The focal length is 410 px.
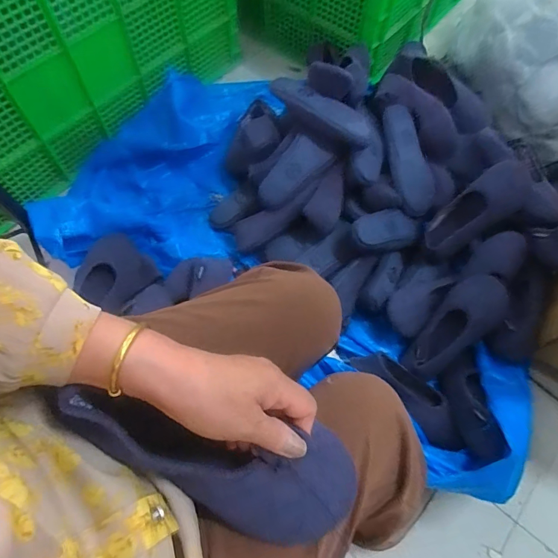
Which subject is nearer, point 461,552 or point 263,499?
point 263,499

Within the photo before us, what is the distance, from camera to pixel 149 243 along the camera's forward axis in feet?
3.05

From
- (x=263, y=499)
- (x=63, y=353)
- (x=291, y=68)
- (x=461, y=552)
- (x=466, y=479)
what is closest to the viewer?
(x=63, y=353)

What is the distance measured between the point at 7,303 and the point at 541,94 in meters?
1.27

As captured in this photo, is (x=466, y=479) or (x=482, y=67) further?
(x=482, y=67)

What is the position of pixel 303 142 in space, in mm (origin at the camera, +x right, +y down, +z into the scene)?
(53, -296, 881)

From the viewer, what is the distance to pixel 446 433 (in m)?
0.73

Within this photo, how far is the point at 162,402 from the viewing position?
0.26 meters

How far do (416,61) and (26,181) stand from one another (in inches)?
37.63

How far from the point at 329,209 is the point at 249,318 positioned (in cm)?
53.7

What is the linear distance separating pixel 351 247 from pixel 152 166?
0.56m

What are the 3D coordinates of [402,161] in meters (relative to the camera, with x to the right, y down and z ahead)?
(0.269, -0.257, 0.886)

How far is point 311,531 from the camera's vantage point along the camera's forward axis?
1.011 ft

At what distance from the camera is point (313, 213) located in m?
0.88

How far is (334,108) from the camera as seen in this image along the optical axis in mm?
891

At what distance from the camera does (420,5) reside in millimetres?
1167

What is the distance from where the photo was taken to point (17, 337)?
0.24 m

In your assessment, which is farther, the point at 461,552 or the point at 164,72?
the point at 164,72

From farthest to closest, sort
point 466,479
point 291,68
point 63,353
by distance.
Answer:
1. point 291,68
2. point 466,479
3. point 63,353

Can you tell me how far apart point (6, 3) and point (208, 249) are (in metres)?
0.56

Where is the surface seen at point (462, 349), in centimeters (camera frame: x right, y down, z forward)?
(36.5, 14.1, 80.6)

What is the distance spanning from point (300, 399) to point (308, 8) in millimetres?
1175

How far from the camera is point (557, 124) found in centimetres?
105.7
